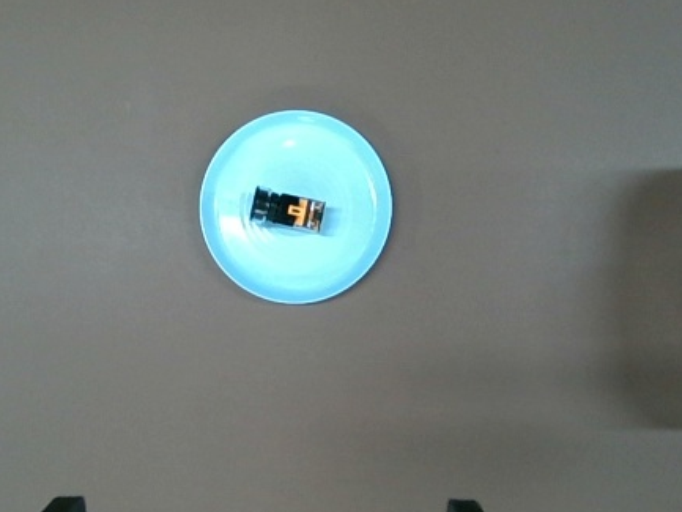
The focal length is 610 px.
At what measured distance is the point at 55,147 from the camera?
605mm

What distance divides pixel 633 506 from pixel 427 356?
0.843 feet

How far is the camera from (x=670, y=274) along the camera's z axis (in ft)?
2.029

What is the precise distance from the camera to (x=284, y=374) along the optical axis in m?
0.603

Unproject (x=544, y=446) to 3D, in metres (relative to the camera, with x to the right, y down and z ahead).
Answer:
(0.203, 0.191, 0.608)

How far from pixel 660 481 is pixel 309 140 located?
48.6 centimetres

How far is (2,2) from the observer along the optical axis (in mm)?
609

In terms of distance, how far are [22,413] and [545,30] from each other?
25.50 inches

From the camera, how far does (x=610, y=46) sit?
62.6 cm

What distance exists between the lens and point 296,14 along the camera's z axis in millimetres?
618

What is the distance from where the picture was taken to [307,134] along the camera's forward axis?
602 mm

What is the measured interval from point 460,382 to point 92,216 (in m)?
0.404

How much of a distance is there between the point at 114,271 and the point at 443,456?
1.243ft

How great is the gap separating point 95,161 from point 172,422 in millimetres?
274

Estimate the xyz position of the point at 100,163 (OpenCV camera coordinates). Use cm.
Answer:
(-24.2, -9.3, 60.6)

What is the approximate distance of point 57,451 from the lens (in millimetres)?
593

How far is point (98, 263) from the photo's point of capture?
60.2 cm

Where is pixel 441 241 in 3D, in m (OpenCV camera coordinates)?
(0.099, -0.013, 0.613)
